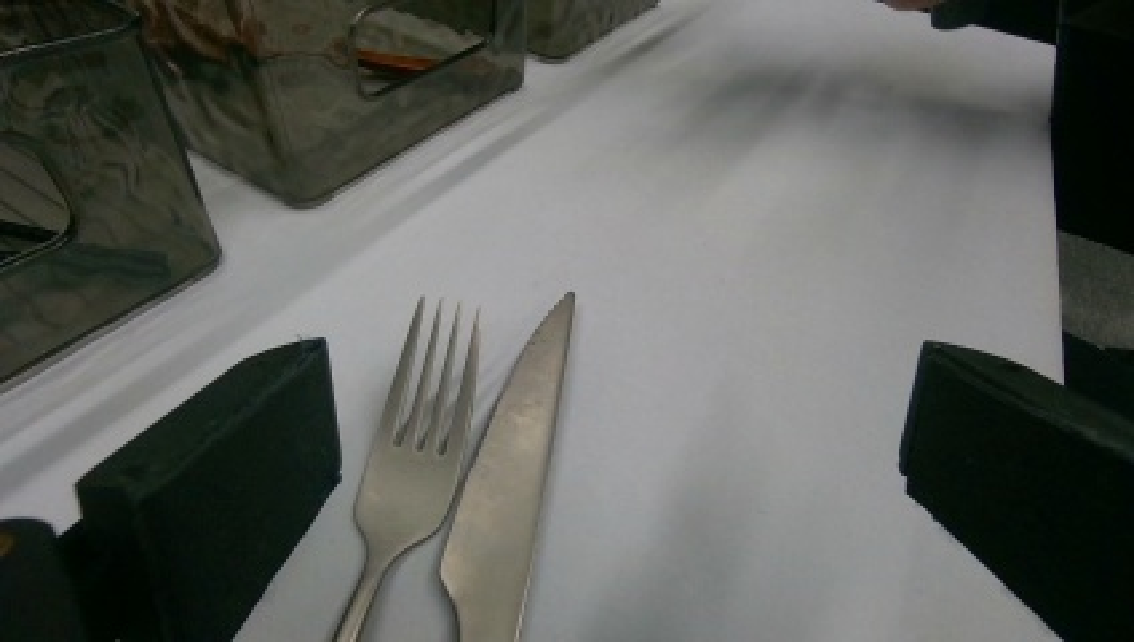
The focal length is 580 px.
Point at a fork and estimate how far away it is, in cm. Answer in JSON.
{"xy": [410, 474], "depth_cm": 14.9}
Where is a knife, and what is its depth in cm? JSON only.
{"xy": [490, 547], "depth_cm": 13.7}
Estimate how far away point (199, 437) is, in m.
0.06
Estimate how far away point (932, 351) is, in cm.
7.8
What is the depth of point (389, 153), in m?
0.24
